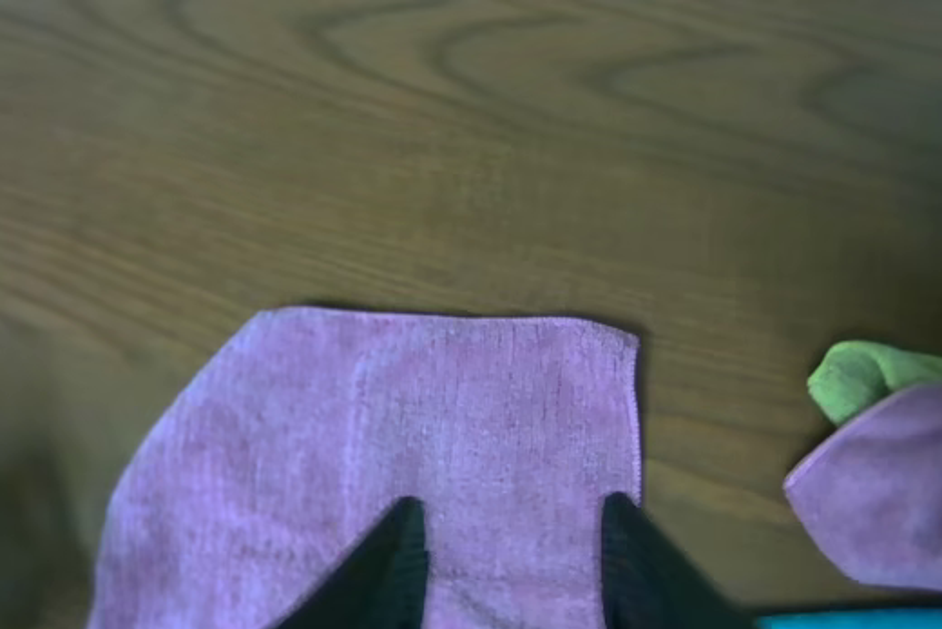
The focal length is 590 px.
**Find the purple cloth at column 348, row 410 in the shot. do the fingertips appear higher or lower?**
In the shot, the fingertips appear lower than the purple cloth at column 348, row 410.

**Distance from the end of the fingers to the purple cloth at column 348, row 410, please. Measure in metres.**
Close to 0.259 metres.

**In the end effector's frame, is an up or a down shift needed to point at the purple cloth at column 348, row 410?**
Move down.

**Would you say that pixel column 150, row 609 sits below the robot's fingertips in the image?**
Yes.

